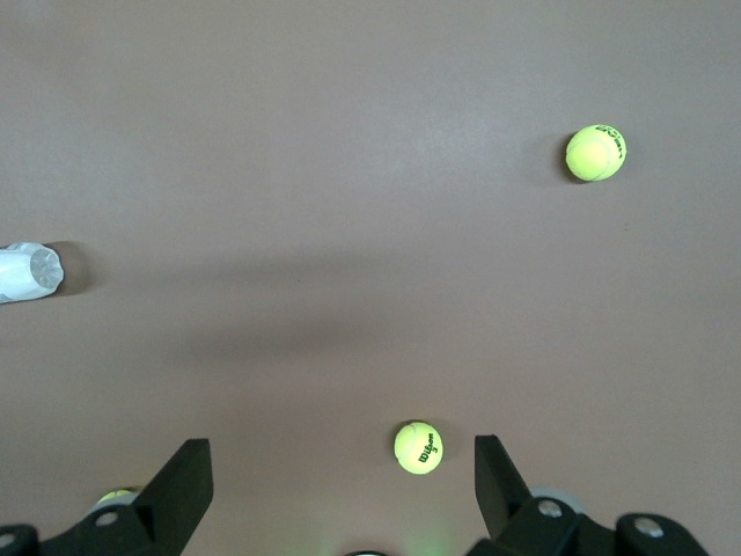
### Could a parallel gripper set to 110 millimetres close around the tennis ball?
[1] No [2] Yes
2

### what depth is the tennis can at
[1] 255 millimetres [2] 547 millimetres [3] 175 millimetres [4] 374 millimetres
2

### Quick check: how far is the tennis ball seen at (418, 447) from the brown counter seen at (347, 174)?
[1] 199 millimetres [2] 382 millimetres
2

